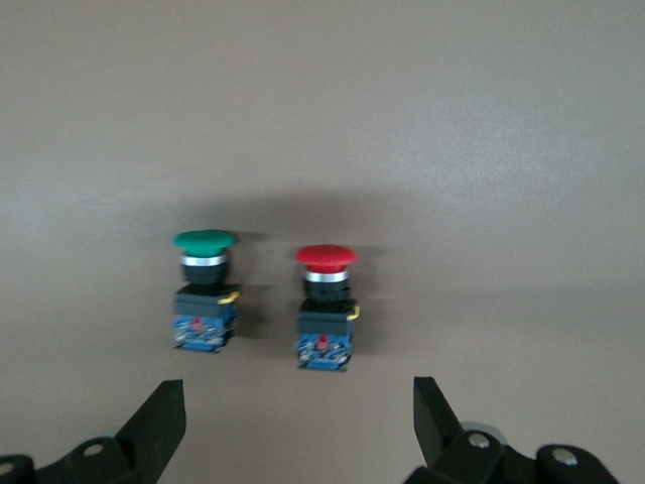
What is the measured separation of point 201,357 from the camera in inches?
11.77

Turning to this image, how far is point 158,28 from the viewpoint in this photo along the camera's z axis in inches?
10.48

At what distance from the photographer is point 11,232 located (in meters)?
0.305

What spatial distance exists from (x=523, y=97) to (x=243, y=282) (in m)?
0.224

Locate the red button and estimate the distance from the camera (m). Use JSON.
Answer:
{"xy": [325, 308], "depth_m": 0.255}

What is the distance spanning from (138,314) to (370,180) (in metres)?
0.203

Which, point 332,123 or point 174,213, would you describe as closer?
point 332,123

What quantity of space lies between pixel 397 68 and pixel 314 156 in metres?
0.077

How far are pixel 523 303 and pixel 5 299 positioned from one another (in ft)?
1.303

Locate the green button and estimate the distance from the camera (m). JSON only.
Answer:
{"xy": [205, 290], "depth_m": 0.267}

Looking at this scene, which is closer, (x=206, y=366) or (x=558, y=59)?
(x=558, y=59)

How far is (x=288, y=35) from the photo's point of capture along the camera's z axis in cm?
25.6

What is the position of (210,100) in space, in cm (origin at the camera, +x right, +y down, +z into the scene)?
(-7.9, -9.9, 26.9)

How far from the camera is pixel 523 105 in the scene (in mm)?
243

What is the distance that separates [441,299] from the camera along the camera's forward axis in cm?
26.8

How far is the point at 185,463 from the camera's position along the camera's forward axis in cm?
31.4

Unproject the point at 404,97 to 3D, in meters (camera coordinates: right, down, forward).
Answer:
(0.052, -0.095, 0.252)

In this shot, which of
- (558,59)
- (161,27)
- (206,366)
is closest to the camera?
(558,59)

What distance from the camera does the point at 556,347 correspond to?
26.2 centimetres
